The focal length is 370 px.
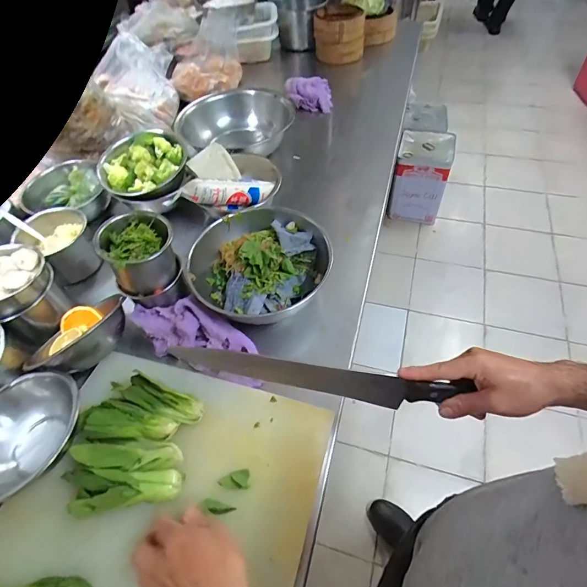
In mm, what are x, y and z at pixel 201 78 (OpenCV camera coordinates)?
(-248, -581, 995)

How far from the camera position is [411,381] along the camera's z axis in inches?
15.31

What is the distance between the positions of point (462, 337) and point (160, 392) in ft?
4.669

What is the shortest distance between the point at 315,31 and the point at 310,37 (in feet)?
0.102

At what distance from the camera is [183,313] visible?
540 mm

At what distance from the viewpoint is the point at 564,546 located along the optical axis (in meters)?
0.221

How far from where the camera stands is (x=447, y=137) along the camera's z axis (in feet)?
5.725

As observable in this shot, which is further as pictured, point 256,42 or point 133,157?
point 256,42

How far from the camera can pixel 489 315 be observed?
177.4 centimetres

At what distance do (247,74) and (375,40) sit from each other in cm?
49.2

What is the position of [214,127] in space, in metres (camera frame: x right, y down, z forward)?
(-0.189, -0.396, 0.878)

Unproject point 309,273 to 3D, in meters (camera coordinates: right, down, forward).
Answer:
(0.026, -0.032, 0.596)

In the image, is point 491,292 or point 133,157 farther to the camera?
point 491,292

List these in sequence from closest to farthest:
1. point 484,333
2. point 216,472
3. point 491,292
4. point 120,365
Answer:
point 216,472
point 120,365
point 484,333
point 491,292

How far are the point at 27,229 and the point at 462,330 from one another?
1.529 metres

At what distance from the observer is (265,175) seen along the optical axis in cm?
74.3

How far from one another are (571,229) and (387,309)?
107.8cm

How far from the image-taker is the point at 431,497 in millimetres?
1197

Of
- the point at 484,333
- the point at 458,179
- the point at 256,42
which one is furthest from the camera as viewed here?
the point at 458,179

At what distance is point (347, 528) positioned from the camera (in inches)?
45.50

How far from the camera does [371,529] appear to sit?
1.149 metres

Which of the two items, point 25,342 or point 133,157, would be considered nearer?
point 25,342

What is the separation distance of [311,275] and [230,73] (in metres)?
0.797
